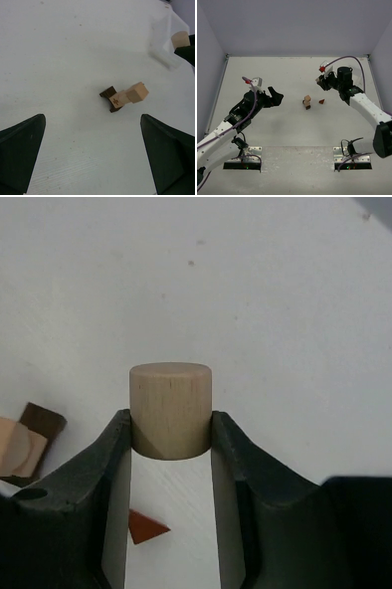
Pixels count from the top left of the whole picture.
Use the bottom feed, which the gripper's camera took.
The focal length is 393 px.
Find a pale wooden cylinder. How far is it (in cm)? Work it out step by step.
Position in the image: (171, 392)
Edges: (130, 411), (211, 411)
Size in the image = 211 - 130 = 81 px
Real size ≈ 2.7 cm
Depth = focal length × real size / size in the image = 393 × 2.7 / 81 = 13.1 cm
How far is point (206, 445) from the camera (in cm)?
13.2
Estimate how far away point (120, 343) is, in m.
0.325
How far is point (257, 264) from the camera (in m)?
0.362
